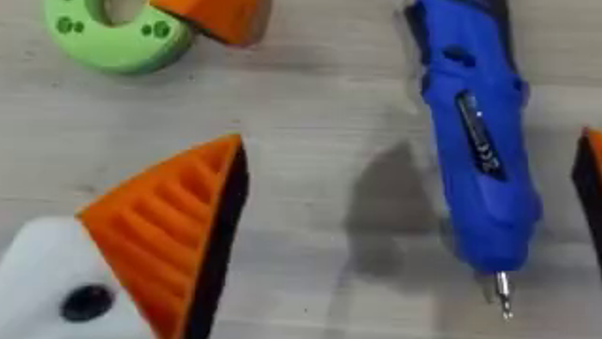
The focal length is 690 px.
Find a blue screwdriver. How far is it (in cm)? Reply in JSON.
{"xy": [474, 88], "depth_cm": 35.7}
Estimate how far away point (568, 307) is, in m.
0.39
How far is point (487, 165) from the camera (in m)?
0.35
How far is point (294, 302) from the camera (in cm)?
39.6
